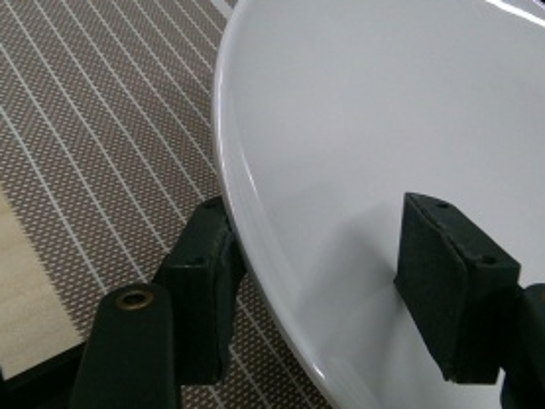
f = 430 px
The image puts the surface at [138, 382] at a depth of 5.4 cm.
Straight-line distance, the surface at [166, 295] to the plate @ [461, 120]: 14.9 cm.
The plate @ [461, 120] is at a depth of 17.3 cm.
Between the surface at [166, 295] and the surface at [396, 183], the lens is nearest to the surface at [166, 295].
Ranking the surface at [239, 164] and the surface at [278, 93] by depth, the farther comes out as the surface at [278, 93].
